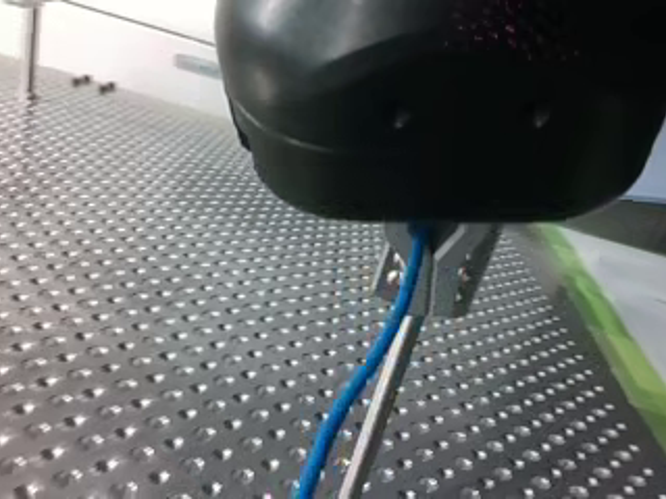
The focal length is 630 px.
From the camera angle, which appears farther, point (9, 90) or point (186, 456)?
point (9, 90)

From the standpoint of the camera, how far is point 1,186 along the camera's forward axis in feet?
1.49

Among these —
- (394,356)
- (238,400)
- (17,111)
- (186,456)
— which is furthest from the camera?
(17,111)

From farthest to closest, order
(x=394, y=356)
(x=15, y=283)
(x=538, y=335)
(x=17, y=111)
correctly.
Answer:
1. (x=17, y=111)
2. (x=538, y=335)
3. (x=15, y=283)
4. (x=394, y=356)

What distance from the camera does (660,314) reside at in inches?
23.39

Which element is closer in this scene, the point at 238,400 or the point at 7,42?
the point at 238,400

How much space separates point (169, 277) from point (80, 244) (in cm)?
6.2

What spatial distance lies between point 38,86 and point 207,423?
571mm

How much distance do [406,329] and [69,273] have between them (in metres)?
0.24

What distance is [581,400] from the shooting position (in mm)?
386

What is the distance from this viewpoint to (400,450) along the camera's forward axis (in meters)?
0.29

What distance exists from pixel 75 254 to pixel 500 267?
0.36m

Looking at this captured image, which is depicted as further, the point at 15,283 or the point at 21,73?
the point at 21,73

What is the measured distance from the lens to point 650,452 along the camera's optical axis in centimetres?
34.9

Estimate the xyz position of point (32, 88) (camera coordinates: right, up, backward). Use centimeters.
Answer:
(-30.3, 16.3, -67.4)

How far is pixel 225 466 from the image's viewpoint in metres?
0.26

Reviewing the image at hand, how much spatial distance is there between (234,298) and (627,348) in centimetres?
30.9

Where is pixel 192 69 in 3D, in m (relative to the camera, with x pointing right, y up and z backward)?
(-0.271, 0.350, -1.270)

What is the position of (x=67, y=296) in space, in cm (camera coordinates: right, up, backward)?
(-14.0, -2.5, -34.7)

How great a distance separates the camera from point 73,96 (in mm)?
718

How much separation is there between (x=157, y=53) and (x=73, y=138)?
28.47 inches

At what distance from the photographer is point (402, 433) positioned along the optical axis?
308 mm

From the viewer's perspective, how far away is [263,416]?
297mm
